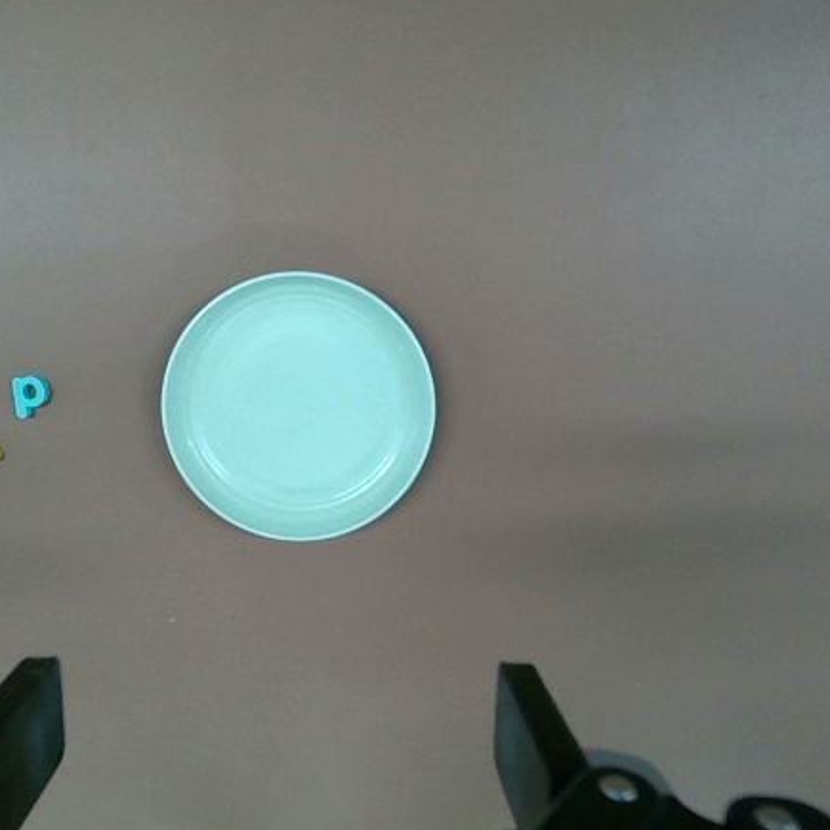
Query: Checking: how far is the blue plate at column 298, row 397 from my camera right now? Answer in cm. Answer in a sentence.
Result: The range from the camera to the blue plate at column 298, row 397 is 55.4 centimeters.
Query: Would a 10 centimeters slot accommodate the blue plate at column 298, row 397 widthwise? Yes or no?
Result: No.
